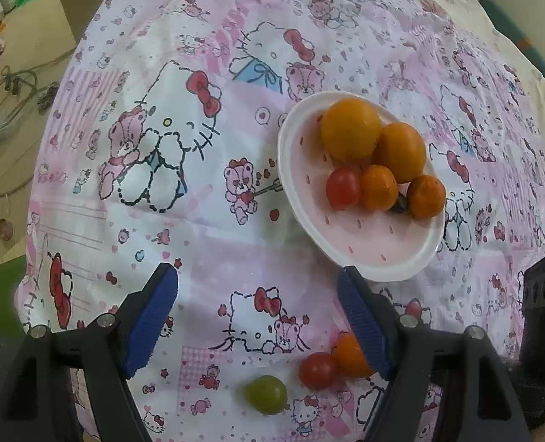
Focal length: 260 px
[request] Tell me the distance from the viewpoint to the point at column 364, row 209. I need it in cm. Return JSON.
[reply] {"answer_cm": 24}
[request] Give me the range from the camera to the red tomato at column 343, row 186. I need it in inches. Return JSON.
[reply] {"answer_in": 8}
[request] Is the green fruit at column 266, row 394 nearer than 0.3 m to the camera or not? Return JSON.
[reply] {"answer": true}
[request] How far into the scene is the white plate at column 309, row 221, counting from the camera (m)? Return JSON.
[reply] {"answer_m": 0.19}
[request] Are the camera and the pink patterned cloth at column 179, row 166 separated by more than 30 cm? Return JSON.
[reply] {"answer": false}
